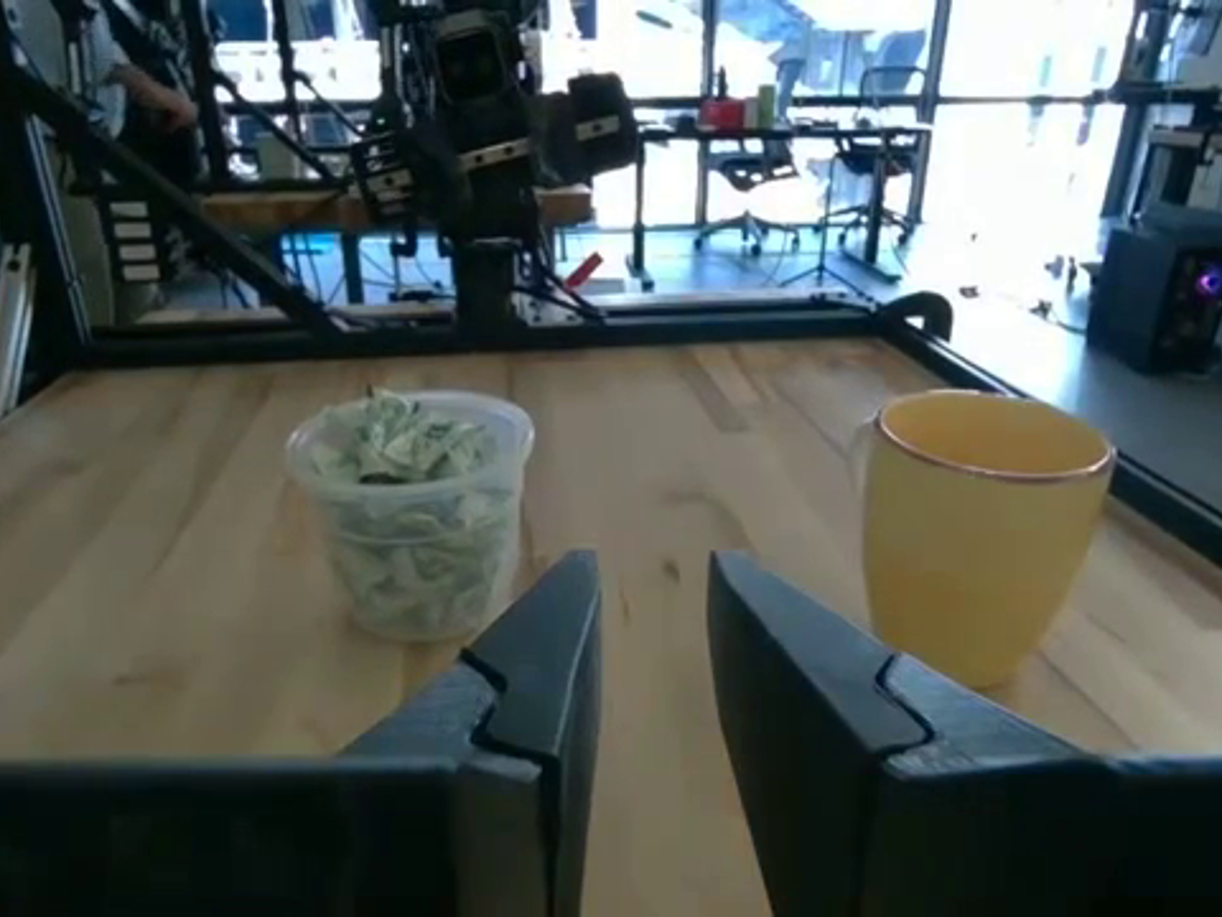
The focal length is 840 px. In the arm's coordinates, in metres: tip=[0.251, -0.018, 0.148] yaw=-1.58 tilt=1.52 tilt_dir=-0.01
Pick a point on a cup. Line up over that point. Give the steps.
Cup: at (1001, 531)
Going straight down, the gripper lands: below the picture
Error right in the picture: about 0.130 m
Error up in the picture: about 0.164 m
Picture right, in the arm's axes = (cos(yaw), sin(yaw)) = (cos(-1.58), sin(-1.58)) = (-0.009, -1.000)
Picture up, in the arm's axes = (-sin(yaw), cos(yaw)) = (1.000, -0.009)
Move = error right * picture right + error up * picture up = 0.130 * (-0.009, -1.000) + 0.164 * (1.000, -0.009) = (0.163, -0.131) m
Goal = tip + move = (0.251, -0.018) + (0.163, -0.131) = (0.414, -0.149) m
Distance to move = sqrt(0.163^2 + (-0.131)^2) = 0.209 m
Lined up before moving (within 0.02 m)? 0.209 >= 0.02, so no
